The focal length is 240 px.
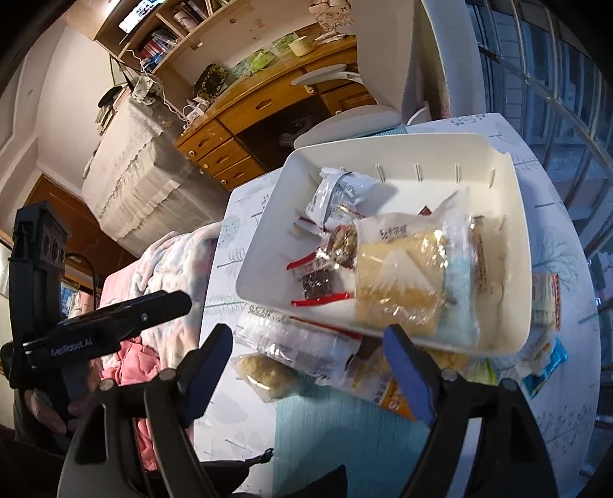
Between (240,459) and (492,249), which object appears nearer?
(492,249)

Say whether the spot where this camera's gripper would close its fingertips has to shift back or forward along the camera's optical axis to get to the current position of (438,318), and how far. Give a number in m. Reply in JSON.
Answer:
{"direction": "forward", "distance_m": 0.039}

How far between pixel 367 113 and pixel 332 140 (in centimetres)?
48.5

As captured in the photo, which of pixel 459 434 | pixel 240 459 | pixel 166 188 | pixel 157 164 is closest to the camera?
pixel 459 434

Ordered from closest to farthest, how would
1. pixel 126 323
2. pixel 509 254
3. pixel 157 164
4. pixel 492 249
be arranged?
pixel 126 323 < pixel 509 254 < pixel 492 249 < pixel 157 164

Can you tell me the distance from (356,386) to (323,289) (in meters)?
0.128

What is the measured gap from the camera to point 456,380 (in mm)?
68

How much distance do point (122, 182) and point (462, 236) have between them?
1925 millimetres

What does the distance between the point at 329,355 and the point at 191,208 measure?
1.515m

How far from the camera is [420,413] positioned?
6.7 cm

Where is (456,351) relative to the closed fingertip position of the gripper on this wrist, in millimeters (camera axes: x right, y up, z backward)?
(110, -29, -12)

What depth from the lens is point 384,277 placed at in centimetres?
22.4

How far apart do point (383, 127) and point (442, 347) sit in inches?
15.79

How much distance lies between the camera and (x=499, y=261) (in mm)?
206

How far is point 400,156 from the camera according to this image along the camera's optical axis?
0.922ft

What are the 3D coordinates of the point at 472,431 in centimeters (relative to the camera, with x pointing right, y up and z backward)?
(17.8, -18.1, -15.4)

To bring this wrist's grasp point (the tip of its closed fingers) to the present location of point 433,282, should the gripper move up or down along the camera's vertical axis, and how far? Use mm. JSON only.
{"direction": "up", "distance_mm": 21}

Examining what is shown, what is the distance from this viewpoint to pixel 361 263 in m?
0.259

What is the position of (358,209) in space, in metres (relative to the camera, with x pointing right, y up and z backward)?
(0.075, 0.080, -0.336)

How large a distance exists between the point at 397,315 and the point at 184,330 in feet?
2.030

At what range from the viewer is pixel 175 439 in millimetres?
45

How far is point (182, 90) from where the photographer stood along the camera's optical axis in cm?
104.5

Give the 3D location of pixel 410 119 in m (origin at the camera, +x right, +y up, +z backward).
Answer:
(0.245, 0.342, -0.442)

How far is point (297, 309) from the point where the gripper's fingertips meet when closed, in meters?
0.186

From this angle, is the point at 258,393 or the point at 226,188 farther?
the point at 226,188

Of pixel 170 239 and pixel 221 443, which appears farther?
pixel 170 239

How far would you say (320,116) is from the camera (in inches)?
51.94
